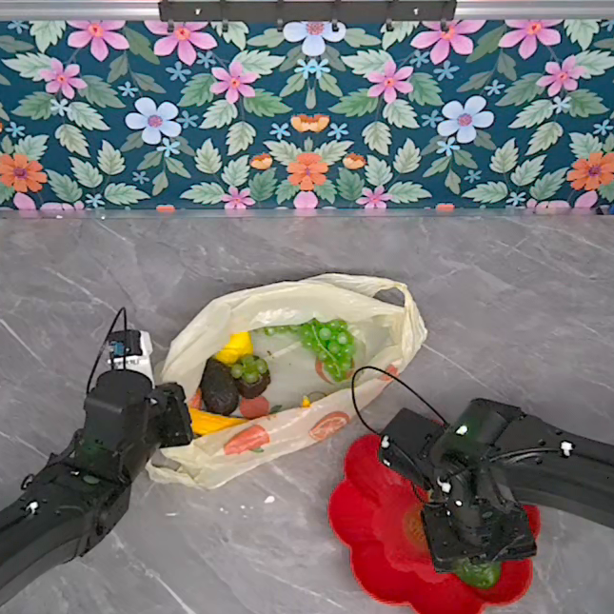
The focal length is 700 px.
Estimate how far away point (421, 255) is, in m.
1.180
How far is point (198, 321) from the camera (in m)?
0.920
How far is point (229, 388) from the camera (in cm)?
96.4
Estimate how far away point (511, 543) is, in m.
0.724
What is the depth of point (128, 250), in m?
1.183
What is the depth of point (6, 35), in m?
1.002
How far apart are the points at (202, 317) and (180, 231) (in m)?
0.324
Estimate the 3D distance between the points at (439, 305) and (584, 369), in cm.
23.1
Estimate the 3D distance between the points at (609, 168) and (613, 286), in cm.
21.2
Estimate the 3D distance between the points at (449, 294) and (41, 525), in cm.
76.0
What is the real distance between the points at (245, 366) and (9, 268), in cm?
46.6
